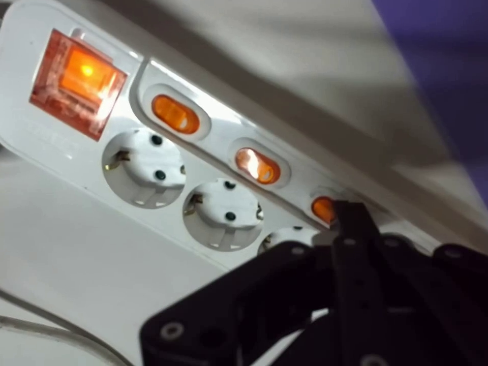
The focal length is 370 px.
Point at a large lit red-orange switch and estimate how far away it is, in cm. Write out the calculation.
Pixel: (80, 84)
Edge pixels: (39, 67), (115, 102)
Size in the image = √((115 − 39)² + (102 − 67)²) = 84 px
Physical size ≈ 3.3 cm
Distance = focal length × physical size ÷ size in the image = 370 × 3.3 ÷ 84 = 14.5 cm
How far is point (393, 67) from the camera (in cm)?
18.3
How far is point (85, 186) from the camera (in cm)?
17.7
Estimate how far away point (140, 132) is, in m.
0.180
